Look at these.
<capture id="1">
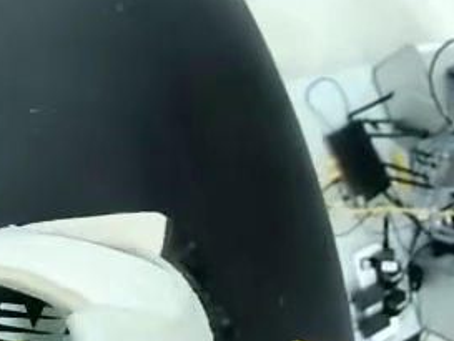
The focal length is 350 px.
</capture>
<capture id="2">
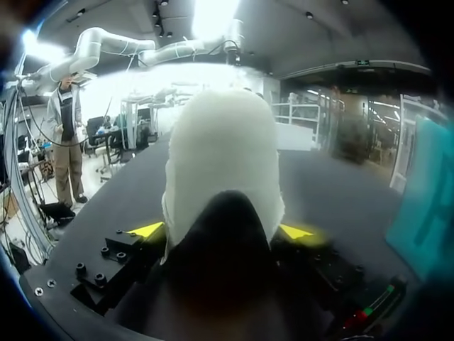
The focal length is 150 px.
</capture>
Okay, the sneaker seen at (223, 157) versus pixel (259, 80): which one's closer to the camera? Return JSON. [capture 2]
{"answer": "sneaker seen at (223, 157)"}
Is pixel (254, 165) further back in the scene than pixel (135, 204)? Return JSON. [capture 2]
{"answer": false}
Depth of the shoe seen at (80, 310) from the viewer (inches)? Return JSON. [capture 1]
{"answer_in": 2.7}
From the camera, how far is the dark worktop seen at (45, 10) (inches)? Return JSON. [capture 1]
{"answer_in": 6.4}
